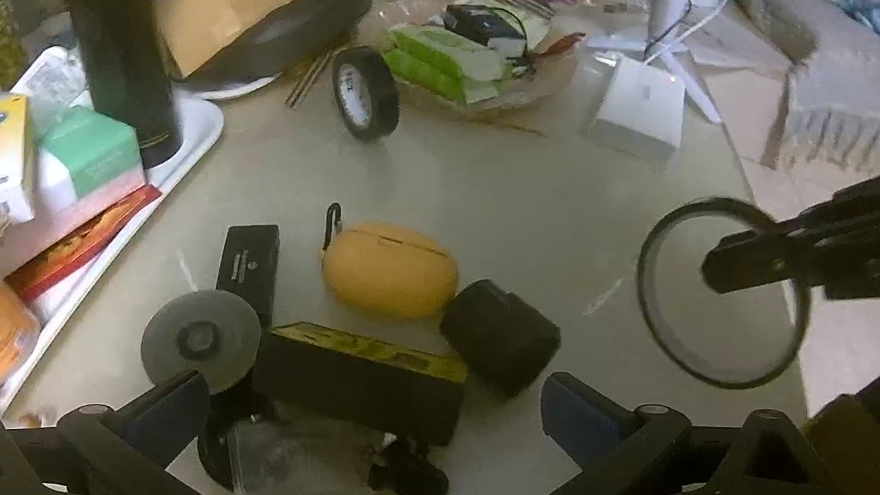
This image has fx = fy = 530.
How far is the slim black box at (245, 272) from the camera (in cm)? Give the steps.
Actual span ~ 3.3 cm
Opposite edges: (219, 269), (276, 276)
Span in the image = sqrt((276 - 219)**2 + (276 - 269)**2) = 57 px
Depth = focal length * actual span / span in the image = 530 * 3.3 / 57 = 30.7 cm
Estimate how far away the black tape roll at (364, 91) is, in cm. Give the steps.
Actual span ~ 7.1 cm
Opposite edges: (349, 47), (382, 137)
Span in the image = sqrt((382 - 349)**2 + (137 - 47)**2) = 96 px
Depth = focal length * actual span / span in the image = 530 * 7.1 / 96 = 39.2 cm
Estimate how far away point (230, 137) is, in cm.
41.2
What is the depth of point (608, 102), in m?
0.41
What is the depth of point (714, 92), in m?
1.06
